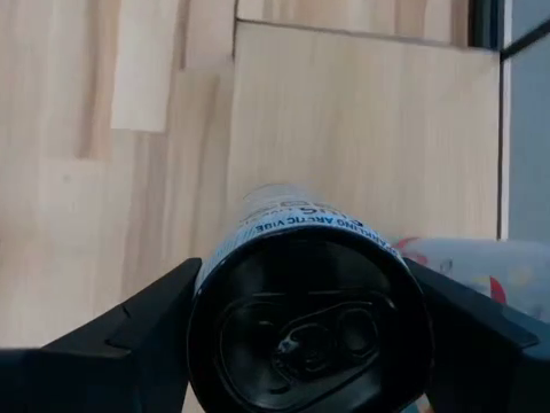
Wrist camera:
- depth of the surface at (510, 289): 12.1 centimeters
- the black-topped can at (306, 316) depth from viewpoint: 8.0 centimeters
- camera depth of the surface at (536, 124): 127.7 centimeters
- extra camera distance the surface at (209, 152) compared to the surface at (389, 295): 21.2 centimeters
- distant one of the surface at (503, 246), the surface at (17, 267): The surface at (17, 267)
